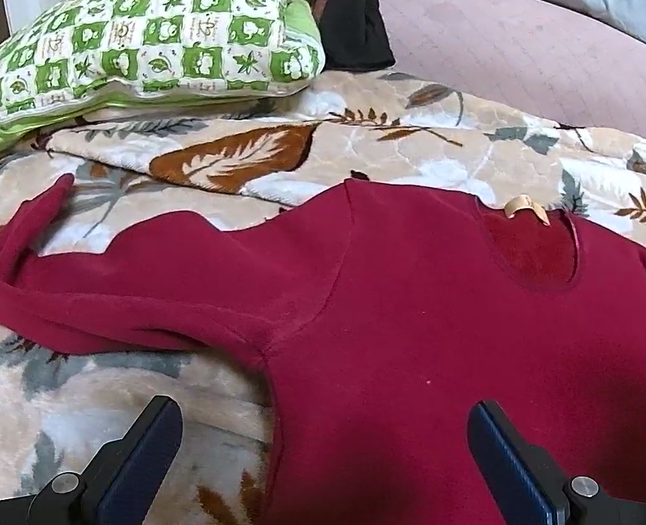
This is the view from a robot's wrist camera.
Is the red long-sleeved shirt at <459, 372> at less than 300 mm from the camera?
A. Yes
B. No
A
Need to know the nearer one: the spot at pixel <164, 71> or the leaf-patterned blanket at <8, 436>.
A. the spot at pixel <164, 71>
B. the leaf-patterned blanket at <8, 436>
B
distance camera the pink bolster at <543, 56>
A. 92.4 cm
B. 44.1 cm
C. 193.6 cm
B
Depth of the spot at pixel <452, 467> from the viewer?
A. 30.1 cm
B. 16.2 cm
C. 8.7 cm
B
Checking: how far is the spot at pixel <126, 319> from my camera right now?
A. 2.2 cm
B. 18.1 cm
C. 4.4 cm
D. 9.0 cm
B
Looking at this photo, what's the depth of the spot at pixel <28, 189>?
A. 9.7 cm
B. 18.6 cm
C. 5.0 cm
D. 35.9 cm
D
